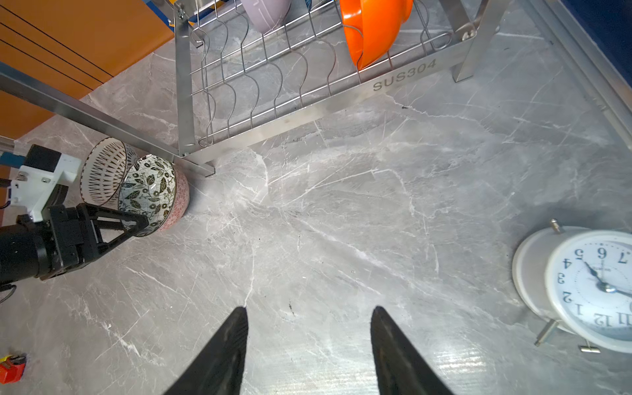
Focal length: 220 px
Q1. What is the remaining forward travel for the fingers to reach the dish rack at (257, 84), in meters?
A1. 0.348 m.

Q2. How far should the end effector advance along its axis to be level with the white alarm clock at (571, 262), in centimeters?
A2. 7.2 cm in the pointing direction.

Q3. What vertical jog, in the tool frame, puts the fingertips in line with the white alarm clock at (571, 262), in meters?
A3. It's 0.036 m down.

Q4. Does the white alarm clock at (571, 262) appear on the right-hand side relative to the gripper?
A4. yes

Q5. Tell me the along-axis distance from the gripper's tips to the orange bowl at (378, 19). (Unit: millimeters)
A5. 192 mm or so.

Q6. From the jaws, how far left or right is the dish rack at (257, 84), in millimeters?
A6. Close to 90 mm left.

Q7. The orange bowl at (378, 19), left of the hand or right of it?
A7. Looks like right.

